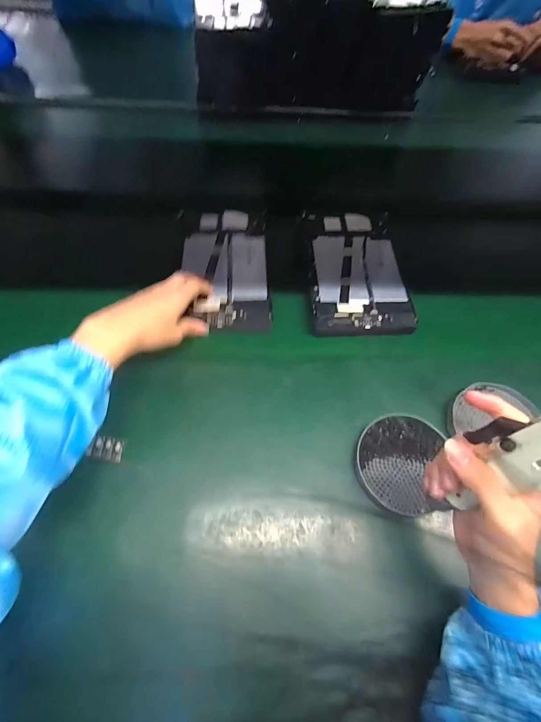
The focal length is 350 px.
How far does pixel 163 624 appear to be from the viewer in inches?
14.77

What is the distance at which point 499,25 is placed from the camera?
34.22 inches

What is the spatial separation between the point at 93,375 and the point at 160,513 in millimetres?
185

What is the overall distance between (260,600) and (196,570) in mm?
81

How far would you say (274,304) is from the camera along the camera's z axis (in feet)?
1.711

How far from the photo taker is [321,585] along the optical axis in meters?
0.370

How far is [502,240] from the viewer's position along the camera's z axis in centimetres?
118.5

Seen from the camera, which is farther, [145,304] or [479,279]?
[479,279]

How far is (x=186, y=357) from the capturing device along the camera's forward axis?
480mm

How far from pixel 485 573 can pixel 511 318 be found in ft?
1.093

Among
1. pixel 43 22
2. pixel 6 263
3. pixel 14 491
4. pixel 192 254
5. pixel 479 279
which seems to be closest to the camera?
pixel 14 491

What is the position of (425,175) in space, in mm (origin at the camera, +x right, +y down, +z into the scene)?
(539, -646, 1226)

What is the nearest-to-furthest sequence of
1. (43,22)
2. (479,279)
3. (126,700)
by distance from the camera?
(126,700) < (43,22) < (479,279)

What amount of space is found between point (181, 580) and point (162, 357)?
26.6 cm

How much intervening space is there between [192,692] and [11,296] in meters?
0.695

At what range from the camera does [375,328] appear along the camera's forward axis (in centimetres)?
49.8

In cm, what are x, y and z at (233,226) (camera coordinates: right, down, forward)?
(-6.3, -22.8, 59.7)

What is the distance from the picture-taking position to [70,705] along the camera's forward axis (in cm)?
31.8

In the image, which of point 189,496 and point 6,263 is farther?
point 6,263

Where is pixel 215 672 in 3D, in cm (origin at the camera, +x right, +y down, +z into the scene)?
(-5.7, 32.5, 36.8)

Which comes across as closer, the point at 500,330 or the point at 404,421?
the point at 404,421

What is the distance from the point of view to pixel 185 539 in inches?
16.31

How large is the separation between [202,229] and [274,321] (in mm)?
216
